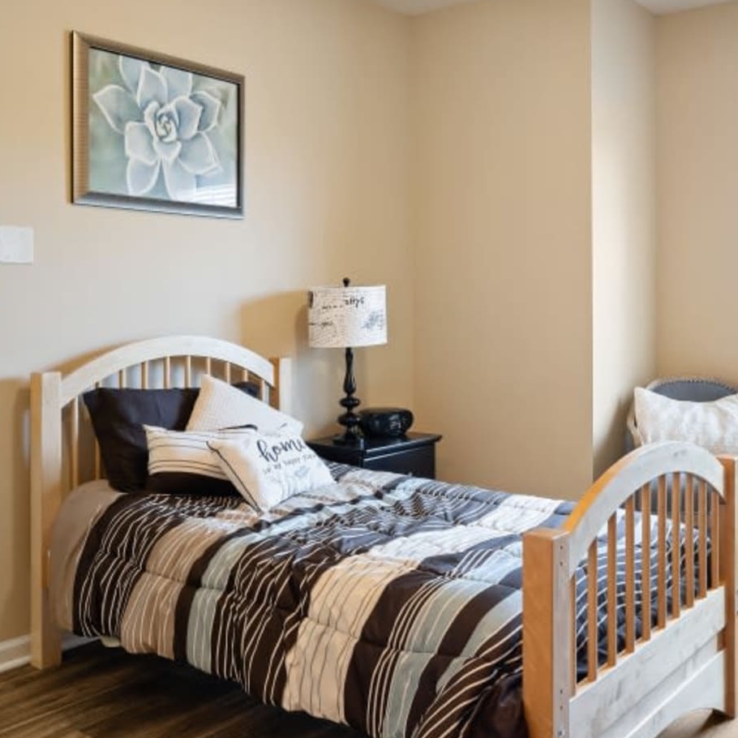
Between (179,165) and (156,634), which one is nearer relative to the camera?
(156,634)

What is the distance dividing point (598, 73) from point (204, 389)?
2.23m

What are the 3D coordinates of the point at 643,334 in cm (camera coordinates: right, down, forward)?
(136, -17, 435)

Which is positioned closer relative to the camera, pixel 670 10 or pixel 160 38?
pixel 160 38

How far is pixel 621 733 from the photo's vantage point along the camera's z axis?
1.97 meters

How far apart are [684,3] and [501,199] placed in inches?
50.9

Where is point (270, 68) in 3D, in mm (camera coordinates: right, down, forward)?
(-412, -1258, 3665)

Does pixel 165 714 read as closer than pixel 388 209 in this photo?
Yes

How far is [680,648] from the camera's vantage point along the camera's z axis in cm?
219

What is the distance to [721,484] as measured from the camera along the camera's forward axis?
2.47 m

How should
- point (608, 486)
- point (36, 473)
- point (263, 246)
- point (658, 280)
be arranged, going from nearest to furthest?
1. point (608, 486)
2. point (36, 473)
3. point (263, 246)
4. point (658, 280)

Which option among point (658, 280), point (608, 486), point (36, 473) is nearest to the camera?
point (608, 486)

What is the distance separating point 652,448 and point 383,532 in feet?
2.54

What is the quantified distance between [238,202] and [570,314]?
1.55 m

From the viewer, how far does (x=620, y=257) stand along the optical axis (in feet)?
13.4

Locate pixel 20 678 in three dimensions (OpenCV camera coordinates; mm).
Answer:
(-1107, 983, 2807)

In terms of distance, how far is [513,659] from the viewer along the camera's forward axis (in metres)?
1.78

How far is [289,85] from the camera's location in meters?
3.76

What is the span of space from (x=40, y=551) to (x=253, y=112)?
190cm

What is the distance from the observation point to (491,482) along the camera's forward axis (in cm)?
424

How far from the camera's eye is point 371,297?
368 cm

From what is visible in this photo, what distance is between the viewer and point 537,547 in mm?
1696

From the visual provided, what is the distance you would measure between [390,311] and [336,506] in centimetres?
179
